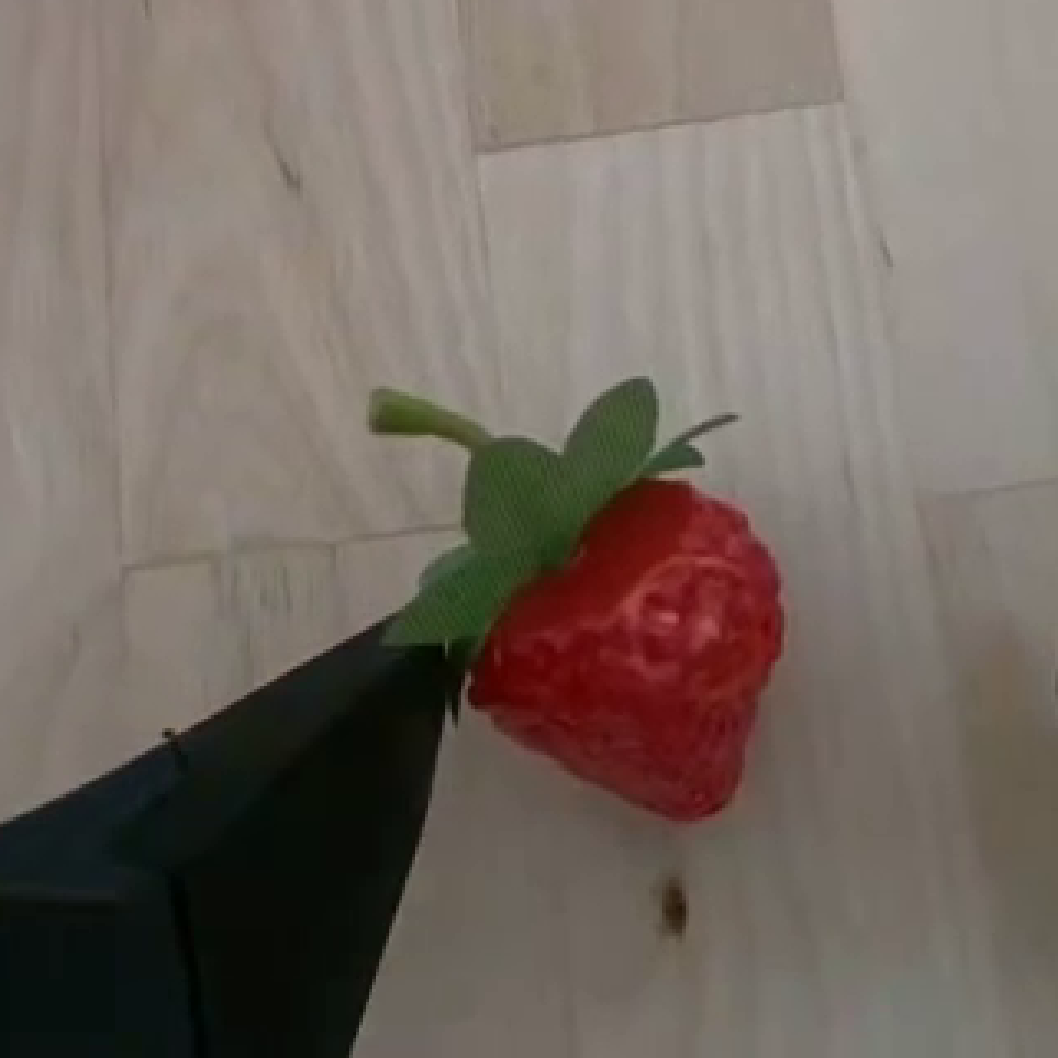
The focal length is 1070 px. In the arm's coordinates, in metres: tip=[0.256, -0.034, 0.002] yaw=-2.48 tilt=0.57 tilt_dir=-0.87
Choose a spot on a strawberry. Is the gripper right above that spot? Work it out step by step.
Strawberry: at (627, 637)
Where the gripper would land: (749, 650)
Gap right in the picture ≈ -0.012 m
Gap up in the picture ≈ 0.001 m
Picture right, in the arm's axes = (cos(yaw), sin(yaw)) = (cos(-2.48), sin(-2.48)) = (-0.789, -0.614)
Picture up, in the arm's axes = (-sin(yaw), cos(yaw)) = (0.614, -0.789)
Move = gap right × picture right + gap up × picture up = -0.012 × (-0.789, -0.614) + 0.001 × (0.614, -0.789) = (0.010, 0.007) m
New position = tip + move = (0.256, -0.034) + (0.010, 0.007) = (0.266, -0.027) m
Distance to move = √(0.010² + 0.007²) = 0.012 m
Lined up (within 0.02 m)? 0.012 < 0.02, so yes
